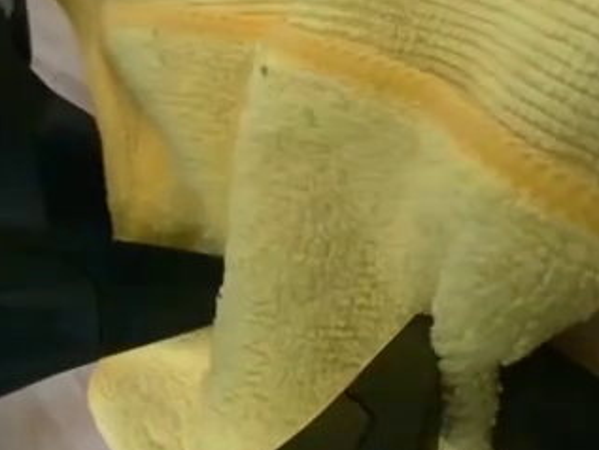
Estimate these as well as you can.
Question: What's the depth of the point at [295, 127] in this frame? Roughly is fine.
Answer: 0.12 m.

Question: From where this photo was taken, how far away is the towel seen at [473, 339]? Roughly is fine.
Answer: 0.09 m.

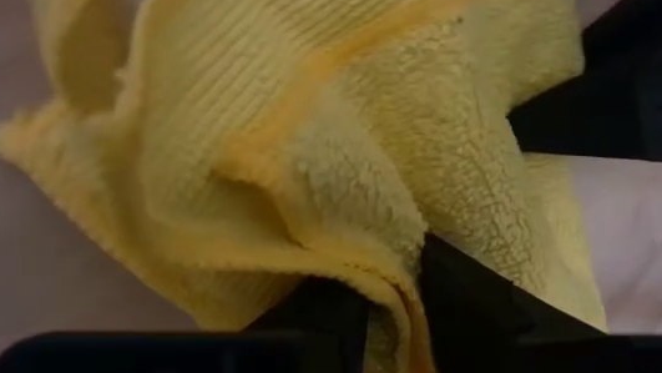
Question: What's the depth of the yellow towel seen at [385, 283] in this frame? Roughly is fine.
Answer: 0.09 m.

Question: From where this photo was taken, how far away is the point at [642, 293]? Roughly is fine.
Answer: 0.15 m.

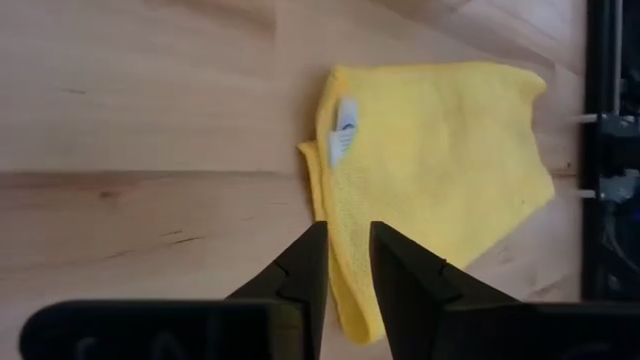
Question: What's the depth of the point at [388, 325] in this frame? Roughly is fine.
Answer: 0.09 m.

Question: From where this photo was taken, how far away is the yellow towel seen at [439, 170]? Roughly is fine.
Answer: 0.26 m.

